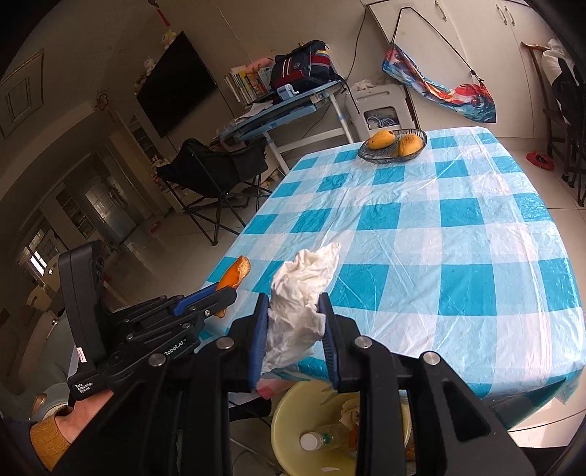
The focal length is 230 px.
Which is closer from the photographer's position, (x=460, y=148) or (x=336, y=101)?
(x=460, y=148)

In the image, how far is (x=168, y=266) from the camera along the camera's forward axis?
1761mm

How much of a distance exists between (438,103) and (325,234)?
3.642 feet

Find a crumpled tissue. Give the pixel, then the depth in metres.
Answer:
[302,293], 0.116 metres

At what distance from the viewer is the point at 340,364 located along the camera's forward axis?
6.8 centimetres

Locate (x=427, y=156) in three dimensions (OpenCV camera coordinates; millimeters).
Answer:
(239, -158, 325)

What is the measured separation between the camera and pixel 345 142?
1.43m

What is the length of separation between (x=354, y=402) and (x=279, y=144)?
177.4cm

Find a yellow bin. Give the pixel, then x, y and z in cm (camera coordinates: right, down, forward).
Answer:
(293, 414), at (0.1, 29.6, 31.5)

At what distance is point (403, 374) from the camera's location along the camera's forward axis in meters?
0.06

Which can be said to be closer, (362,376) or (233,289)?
(362,376)

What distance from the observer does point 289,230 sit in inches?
13.81

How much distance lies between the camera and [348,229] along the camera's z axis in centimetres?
28.9

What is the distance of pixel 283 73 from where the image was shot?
91.9cm

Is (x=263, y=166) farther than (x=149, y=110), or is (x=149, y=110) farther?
(x=149, y=110)

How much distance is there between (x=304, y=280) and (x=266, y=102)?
1.51m

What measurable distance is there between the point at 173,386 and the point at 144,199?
15.853 ft

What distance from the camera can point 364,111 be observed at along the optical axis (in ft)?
3.54

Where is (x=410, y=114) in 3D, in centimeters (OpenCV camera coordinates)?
(65.0, -72.7, 96.8)
